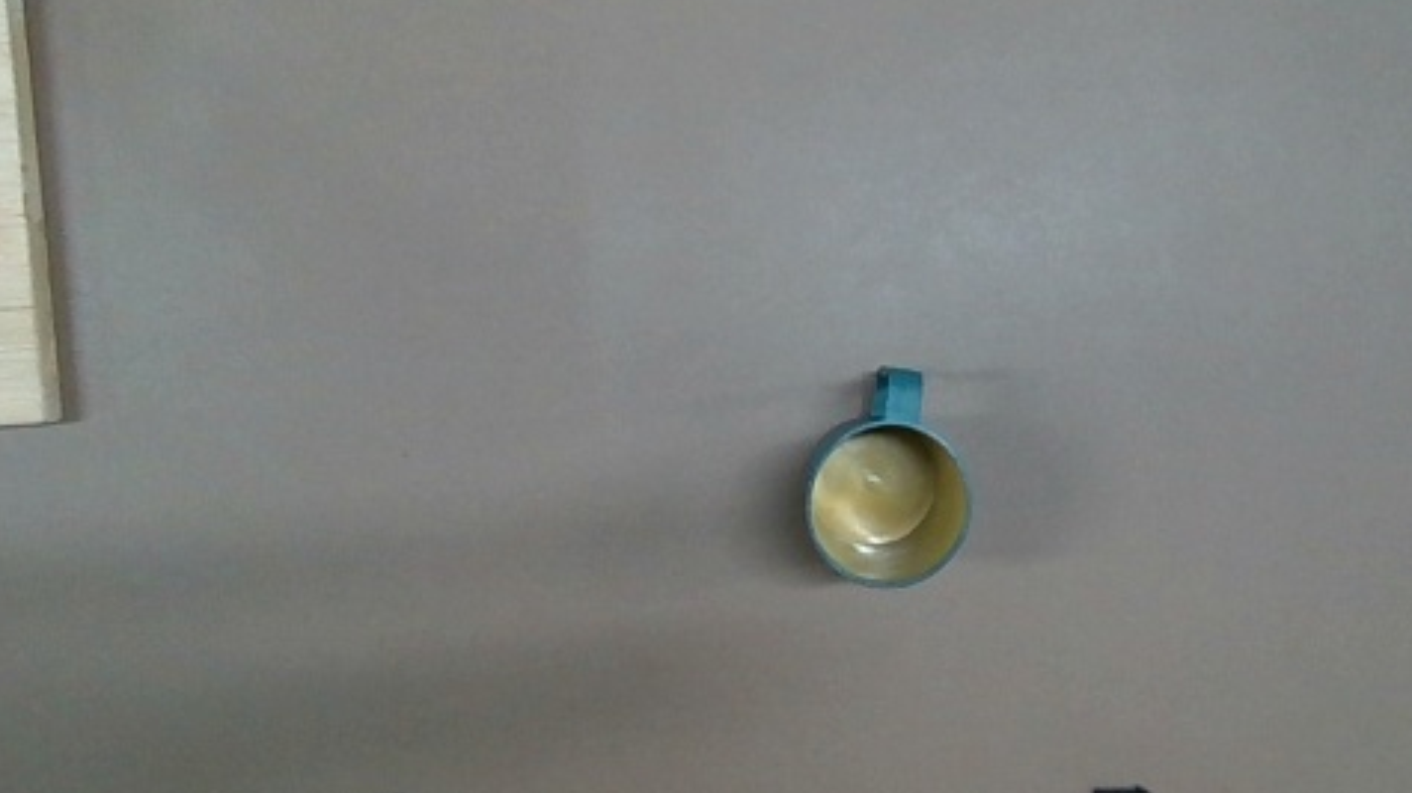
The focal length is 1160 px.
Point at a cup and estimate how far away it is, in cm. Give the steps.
Pixel: (890, 497)
Endpoints: (808, 515), (952, 452)
Size in the image = √((952 − 808)² + (515 − 452)²) = 157 px
True size ≈ 8.7 cm
Depth = focal length × true size / size in the image = 1160 × 8.7 / 157 = 64.3 cm
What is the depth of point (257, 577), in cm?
64.3
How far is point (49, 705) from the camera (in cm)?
64.1
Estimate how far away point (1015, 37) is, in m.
0.648
